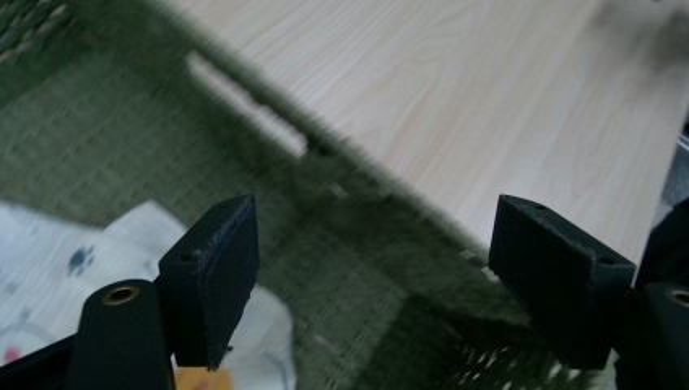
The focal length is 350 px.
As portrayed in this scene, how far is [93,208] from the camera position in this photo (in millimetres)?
232

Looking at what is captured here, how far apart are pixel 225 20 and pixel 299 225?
19.8cm

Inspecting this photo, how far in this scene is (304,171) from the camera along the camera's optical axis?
0.216 metres

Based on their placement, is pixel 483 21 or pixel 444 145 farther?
pixel 483 21

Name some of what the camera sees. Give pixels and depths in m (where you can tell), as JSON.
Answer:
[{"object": "cloth", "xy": [56, 251], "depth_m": 0.206}, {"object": "basket wall", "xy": [342, 187]}]

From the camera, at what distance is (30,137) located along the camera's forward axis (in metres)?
0.241

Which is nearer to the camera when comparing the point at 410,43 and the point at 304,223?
the point at 304,223

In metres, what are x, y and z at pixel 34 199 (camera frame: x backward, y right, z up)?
(-0.228, -0.202, -0.002)

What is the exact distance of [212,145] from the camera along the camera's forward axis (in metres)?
0.262

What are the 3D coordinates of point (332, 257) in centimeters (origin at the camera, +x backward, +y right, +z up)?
(-24.4, -0.9, -4.3)

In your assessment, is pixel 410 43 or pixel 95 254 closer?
pixel 95 254

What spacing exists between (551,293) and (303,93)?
0.833ft

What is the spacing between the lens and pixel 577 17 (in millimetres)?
386

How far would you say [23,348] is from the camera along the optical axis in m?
0.187

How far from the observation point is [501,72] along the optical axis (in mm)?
338

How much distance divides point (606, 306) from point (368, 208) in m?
0.138

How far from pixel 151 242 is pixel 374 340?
15.6 centimetres

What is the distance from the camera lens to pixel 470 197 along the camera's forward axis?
284 millimetres
